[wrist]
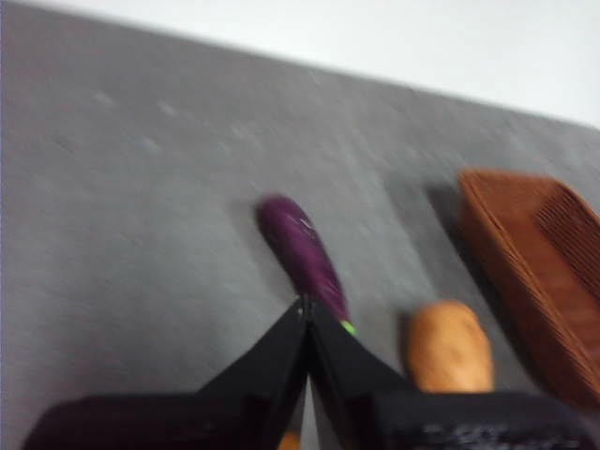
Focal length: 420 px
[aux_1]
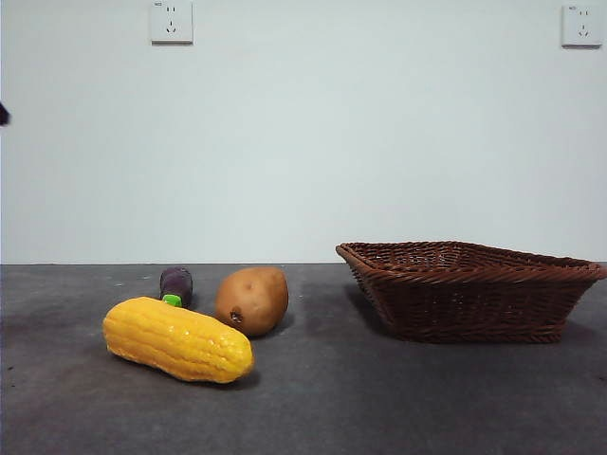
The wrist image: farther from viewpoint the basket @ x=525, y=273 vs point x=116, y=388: basket @ x=525, y=273
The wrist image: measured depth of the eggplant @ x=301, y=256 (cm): 36
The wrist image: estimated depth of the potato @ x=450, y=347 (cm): 32
